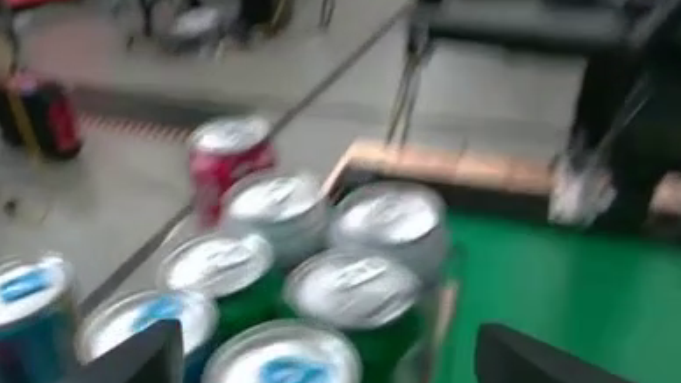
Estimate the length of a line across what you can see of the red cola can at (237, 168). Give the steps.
Actual span ≈ 5.6 cm
Opposite edges: (192, 175), (274, 164)
Span in the image = √((274 - 192)² + (175 - 164)²) = 83 px
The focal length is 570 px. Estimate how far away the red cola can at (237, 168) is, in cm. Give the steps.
Distance from the camera = focal length × actual span / span in the image = 570 × 5.6 / 83 = 38.5 cm
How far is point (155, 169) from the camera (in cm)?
279.3
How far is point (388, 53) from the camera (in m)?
3.799
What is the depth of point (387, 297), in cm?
23.8
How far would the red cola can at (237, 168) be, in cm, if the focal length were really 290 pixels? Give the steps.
Distance from the camera = focal length × actual span / span in the image = 290 × 5.6 / 83 = 19.6 cm
